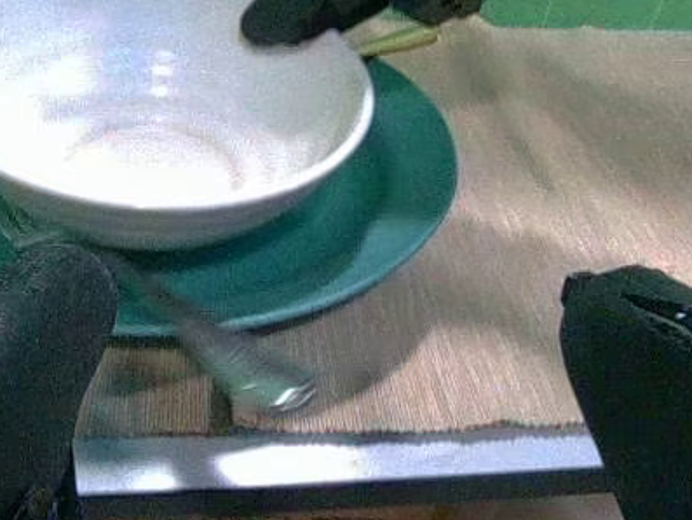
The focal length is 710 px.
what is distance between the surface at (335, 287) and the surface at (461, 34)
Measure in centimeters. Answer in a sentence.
The straight-line distance between the surface at (335, 287) and the surface at (461, 34) is 30.9 centimeters.

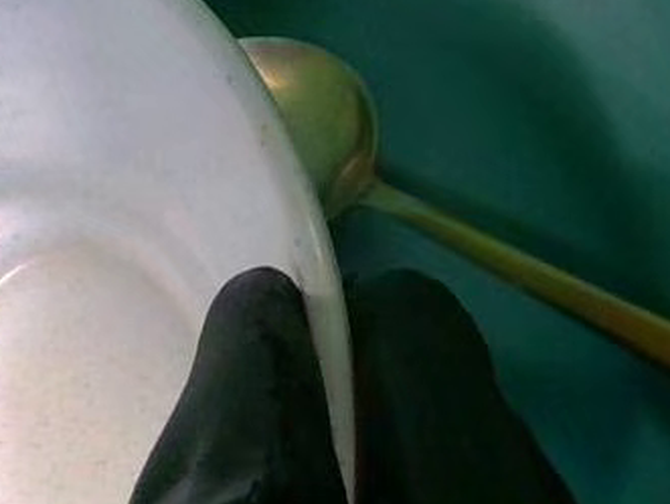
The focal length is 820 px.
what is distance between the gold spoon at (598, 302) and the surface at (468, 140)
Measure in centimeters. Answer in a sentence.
The straight-line distance between the gold spoon at (598, 302) and the surface at (468, 140) is 3.5 centimeters.

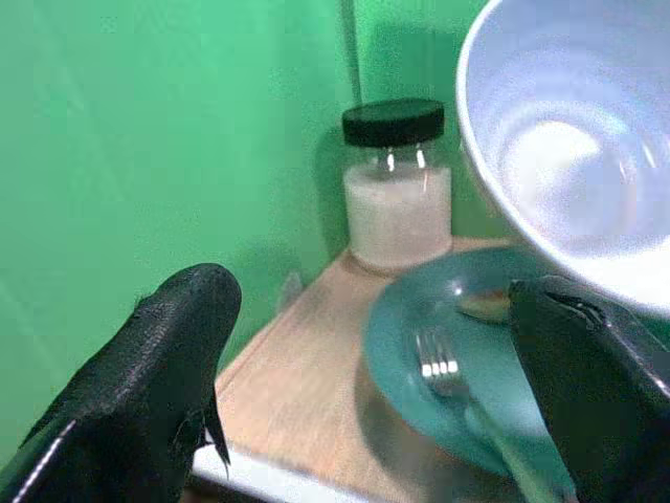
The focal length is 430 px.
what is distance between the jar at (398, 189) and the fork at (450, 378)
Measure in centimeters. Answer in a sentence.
The straight-line distance between the jar at (398, 189) and the fork at (450, 378) is 18.8 centimeters.

